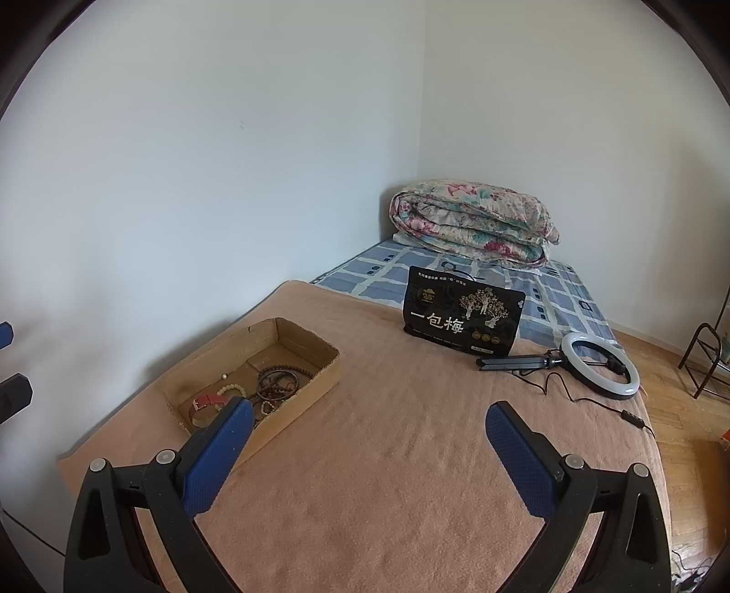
Could you estimate how far the surface at (181,463) is from the camera in centimeters? Tell me briefly.
Estimated at 6.3 centimetres.
Tell me the distance from the camera to the surface at (450,127). [centimeters] Tell me briefly.
Depth: 126.4 centimetres.
Camera-to-surface at (396,110) range in centimeters? Tell me briefly.
Approximately 102.0 centimetres.
Compute the depth of the surface at (353,210) in camera coordinates. [centimeters] Tell me briefly.
Its depth is about 97.9 centimetres.
Of the surface at (414,231) and the surface at (278,472), which sits deeper in the scene? Tell me briefly.
The surface at (414,231) is the more distant one.
What's the range from the camera to the surface at (180,377) in centimeters? Tell me briefly.
36.6 centimetres or so.
